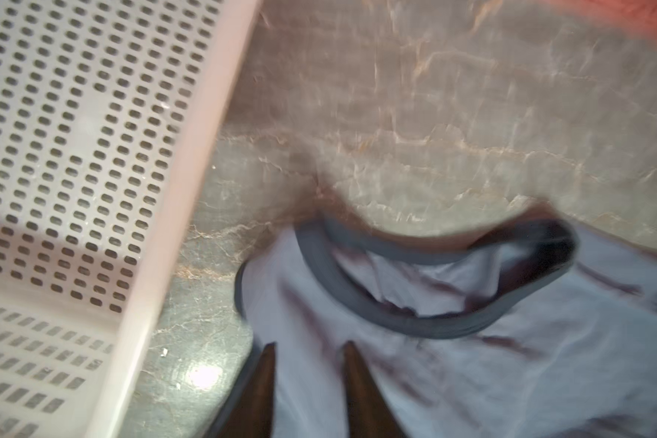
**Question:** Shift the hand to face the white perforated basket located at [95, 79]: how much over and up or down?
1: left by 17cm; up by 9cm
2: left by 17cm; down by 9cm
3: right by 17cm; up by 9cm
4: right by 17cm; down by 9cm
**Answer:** 1: left by 17cm; up by 9cm

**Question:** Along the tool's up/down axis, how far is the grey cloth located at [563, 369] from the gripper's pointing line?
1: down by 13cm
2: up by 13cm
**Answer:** 1: down by 13cm

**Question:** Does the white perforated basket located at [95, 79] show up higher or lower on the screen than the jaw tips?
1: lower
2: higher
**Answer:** 2: higher

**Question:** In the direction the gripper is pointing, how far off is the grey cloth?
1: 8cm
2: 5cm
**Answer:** 1: 8cm

